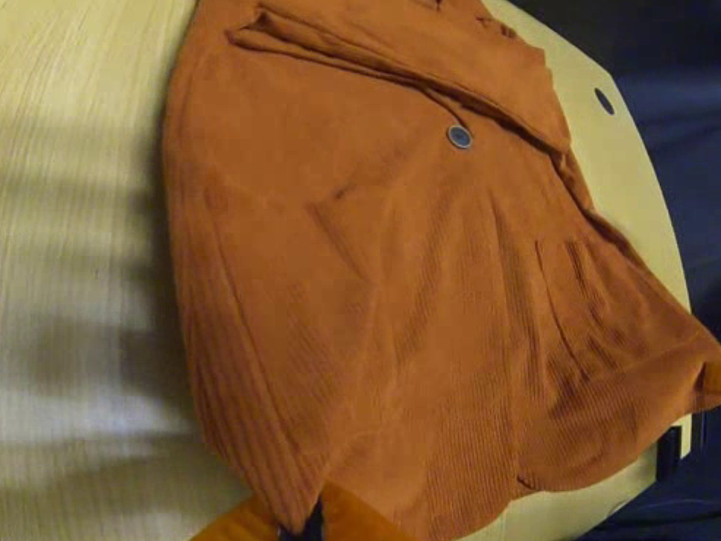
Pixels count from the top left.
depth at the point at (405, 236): 27.7 centimeters
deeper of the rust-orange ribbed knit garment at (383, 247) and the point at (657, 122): The point at (657, 122)
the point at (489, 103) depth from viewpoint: 36.5 centimeters
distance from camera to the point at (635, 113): 76.2 centimeters
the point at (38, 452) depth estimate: 14.5 centimeters
